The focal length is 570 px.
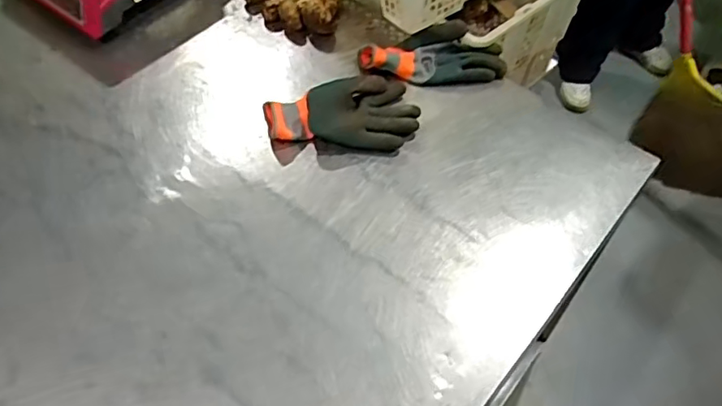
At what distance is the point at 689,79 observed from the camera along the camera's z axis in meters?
1.230

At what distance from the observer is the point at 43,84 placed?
84.8 centimetres

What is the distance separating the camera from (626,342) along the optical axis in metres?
1.255

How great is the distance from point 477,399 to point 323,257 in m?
0.229

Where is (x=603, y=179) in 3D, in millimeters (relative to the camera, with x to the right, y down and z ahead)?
(303, -30, 706)

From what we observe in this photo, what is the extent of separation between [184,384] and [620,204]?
0.537 metres

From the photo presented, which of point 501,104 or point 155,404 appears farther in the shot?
point 501,104

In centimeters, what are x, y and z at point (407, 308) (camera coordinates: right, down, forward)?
(5.2, 11.8, 63.7)

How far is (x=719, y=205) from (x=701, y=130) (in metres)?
0.186

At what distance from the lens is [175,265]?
26.16 inches

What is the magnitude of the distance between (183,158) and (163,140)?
46 mm

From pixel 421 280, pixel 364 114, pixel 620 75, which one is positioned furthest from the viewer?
pixel 620 75

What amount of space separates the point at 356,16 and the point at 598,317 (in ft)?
2.827

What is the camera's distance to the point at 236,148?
2.545 feet

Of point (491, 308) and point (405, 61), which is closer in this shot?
point (491, 308)

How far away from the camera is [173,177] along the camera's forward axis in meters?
0.754

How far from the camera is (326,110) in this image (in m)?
0.758

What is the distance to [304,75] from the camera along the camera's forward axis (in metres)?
0.839

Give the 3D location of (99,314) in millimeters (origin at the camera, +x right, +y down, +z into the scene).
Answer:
(-285, 122, 637)

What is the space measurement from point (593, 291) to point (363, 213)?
2.698 feet

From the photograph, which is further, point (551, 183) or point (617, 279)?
point (617, 279)

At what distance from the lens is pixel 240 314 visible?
63.1 cm

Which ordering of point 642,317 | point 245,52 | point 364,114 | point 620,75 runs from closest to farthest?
point 364,114 < point 245,52 < point 642,317 < point 620,75
